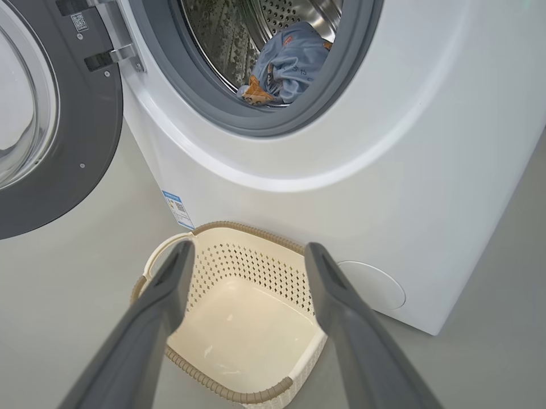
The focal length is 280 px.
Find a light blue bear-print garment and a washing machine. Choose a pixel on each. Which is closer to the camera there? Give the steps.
Light blue bear-print garment: at (295, 51), depth ≈ 38.8 cm
Washing machine: at (371, 169), depth ≈ 27.6 cm
Comparison: 27.6 < 38.8
Answer: washing machine
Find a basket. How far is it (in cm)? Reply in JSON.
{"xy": [247, 339], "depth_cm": 45.2}
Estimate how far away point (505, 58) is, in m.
0.169
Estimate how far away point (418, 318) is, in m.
0.363
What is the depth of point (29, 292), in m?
0.630
